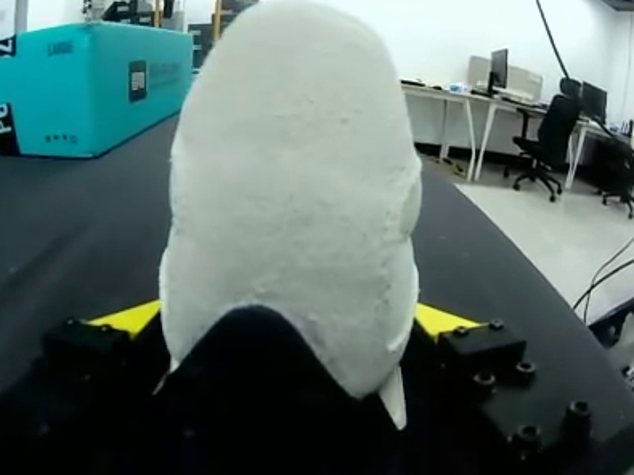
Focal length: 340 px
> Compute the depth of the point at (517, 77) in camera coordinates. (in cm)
282.1 centimetres
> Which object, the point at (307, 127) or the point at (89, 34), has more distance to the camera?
the point at (89, 34)
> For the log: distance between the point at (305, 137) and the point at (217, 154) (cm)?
1.9 centimetres
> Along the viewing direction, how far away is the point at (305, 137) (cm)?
6.4 centimetres
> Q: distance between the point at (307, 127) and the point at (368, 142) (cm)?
1.3 centimetres
